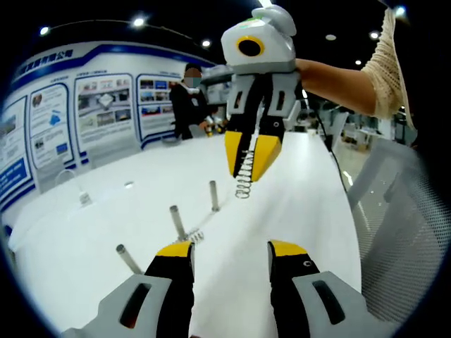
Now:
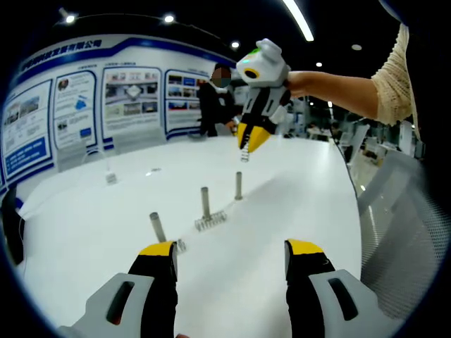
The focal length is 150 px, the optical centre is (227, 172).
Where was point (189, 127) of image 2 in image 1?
[163, 131]
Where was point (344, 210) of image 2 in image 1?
[334, 208]
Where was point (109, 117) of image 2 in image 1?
[84, 130]
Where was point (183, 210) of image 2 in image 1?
[157, 230]
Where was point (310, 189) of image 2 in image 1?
[293, 188]
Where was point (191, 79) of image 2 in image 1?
[162, 82]
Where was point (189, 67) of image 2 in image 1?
[160, 70]
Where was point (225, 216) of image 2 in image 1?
[201, 234]
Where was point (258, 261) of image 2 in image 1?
[244, 284]
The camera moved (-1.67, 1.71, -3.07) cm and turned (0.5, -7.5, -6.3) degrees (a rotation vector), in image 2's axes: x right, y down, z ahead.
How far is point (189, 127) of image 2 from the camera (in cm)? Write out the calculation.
Same point in image 1: (163, 131)
Lens distortion: too large to triangulate
Depth by eye: about 241.5 cm
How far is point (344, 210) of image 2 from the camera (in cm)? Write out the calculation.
Same point in image 1: (334, 208)
Lens distortion: too large to triangulate
Depth by eye: about 23.8 cm
